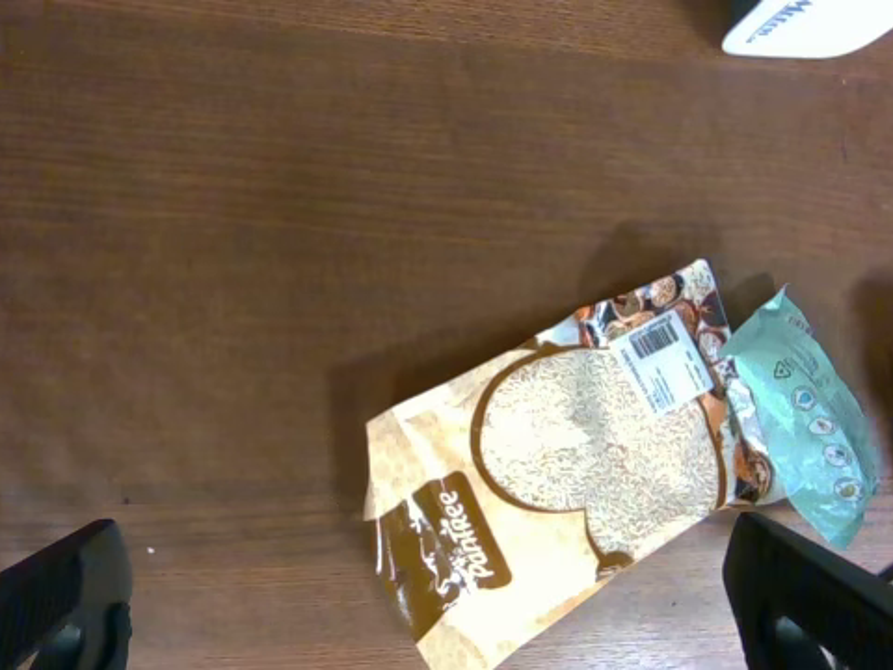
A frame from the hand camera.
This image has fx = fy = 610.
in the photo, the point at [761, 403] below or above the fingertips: above
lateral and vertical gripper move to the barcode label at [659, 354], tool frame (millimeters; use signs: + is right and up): (126, -83)
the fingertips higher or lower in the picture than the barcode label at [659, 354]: lower
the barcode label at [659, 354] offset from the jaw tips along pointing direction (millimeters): 224
